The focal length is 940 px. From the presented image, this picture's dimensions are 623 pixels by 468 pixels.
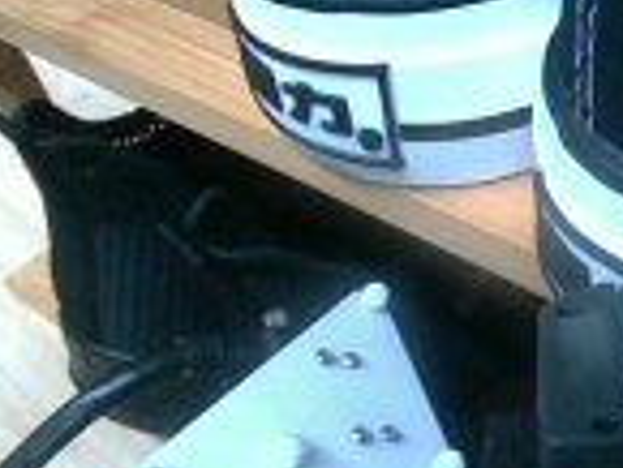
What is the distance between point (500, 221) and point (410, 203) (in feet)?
0.053

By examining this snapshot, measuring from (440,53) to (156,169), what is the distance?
0.185 metres

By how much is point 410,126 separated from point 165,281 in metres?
0.193

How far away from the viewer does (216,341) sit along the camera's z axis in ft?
0.713

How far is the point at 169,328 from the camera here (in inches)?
12.83

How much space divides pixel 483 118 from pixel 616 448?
0.232 feet

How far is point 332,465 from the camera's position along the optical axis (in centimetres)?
17.4

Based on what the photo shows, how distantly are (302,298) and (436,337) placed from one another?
3.5 cm

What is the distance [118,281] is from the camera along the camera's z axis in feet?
1.052

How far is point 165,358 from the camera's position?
21.3 centimetres

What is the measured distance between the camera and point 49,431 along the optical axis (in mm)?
212

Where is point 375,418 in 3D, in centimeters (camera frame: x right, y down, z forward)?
(1.3, 3.7, 18.9)

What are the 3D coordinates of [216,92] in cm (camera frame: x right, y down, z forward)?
(-1.6, -2.5, 18.2)

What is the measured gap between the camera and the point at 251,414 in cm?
17.7

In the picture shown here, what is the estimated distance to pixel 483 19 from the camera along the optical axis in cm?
12.8

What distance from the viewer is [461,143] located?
0.139 meters

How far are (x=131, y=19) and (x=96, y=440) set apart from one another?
21.7 centimetres

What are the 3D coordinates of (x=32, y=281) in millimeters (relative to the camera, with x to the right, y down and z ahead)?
(-119, 22, 450)
